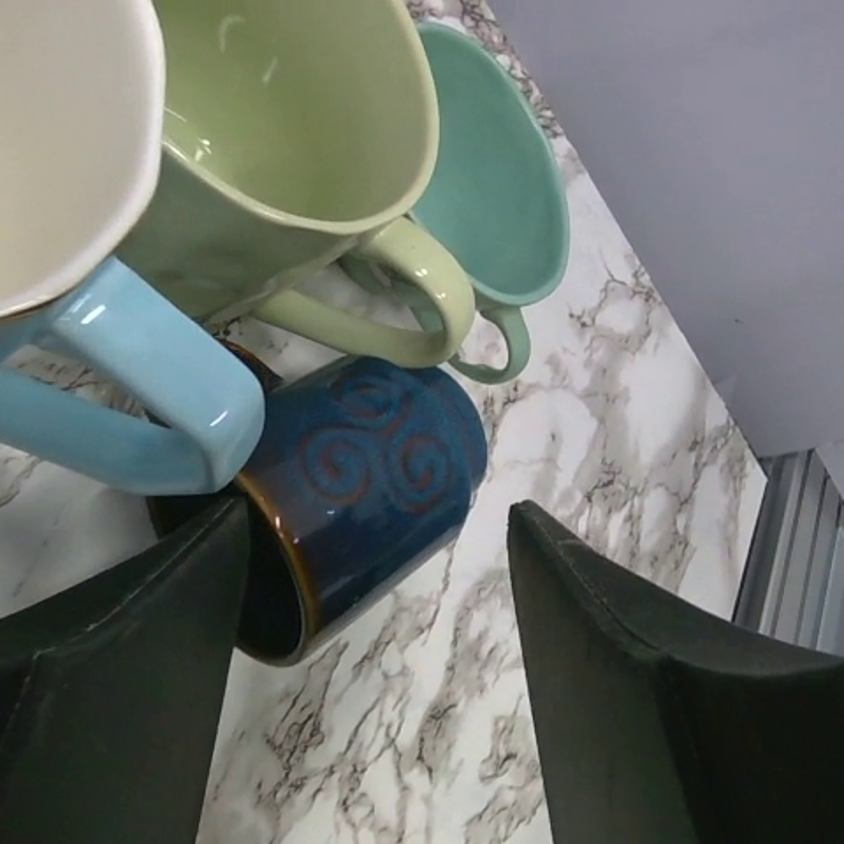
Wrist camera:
If the handle at <115, 324> stays put, which way does the mug at <303, 118> go to reach it, right or left?
left
Relative to the photo, should the handle at <115, 324> be pushed down or up so it arrives at the mug at <303, 118>?
up
With respect to the camera, is the handle at <115, 324> moved farther or closer when it's brought to the mug at <303, 118>?
farther
